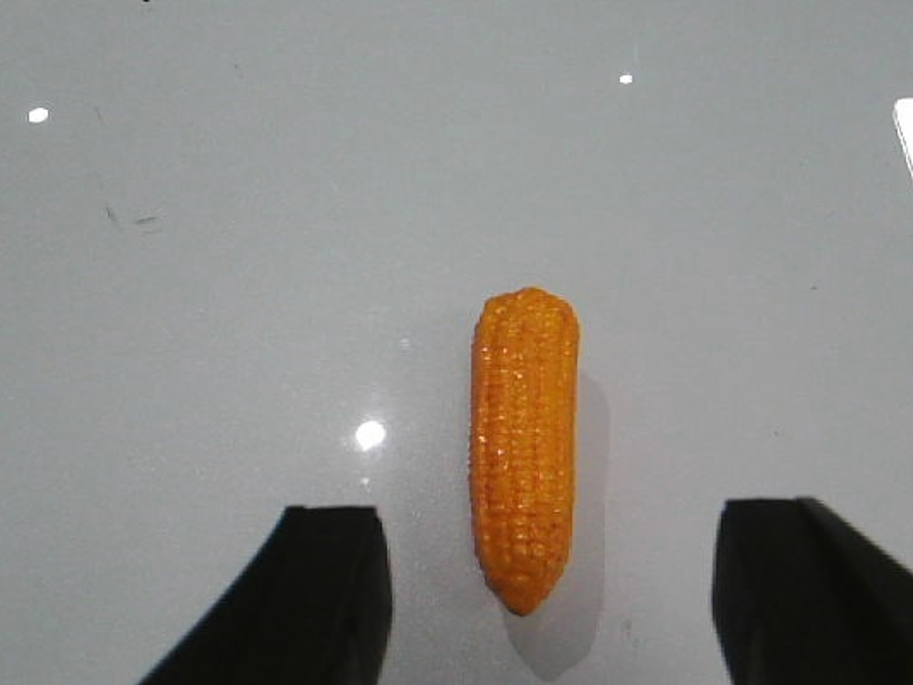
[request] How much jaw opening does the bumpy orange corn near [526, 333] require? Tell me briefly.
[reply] Close to 0.039 m.
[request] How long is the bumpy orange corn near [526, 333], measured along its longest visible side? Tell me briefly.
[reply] I'd put the bumpy orange corn near [526, 333] at 0.131 m.
